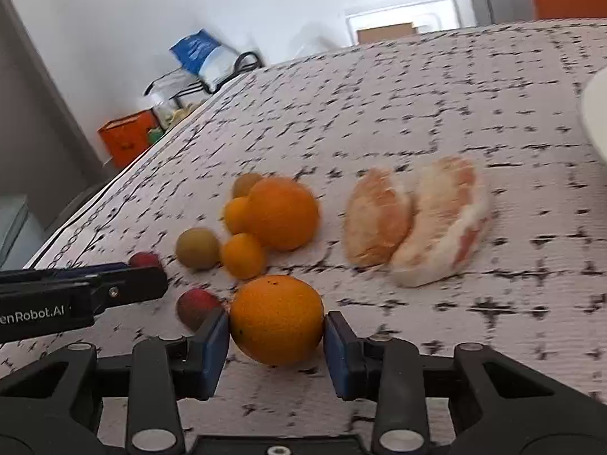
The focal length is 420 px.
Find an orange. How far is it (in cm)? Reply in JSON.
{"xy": [277, 319], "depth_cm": 12.9}
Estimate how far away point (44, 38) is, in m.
2.235
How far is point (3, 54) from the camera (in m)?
2.077
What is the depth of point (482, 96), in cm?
28.4
